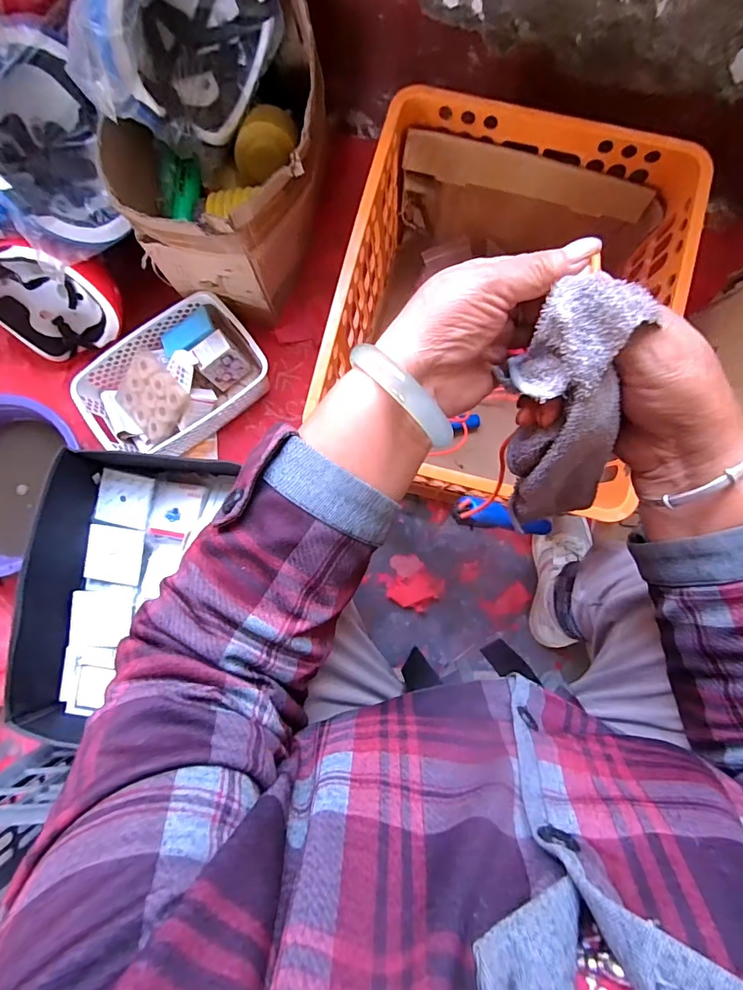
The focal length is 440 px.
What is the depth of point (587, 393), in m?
0.242
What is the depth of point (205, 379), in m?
0.727
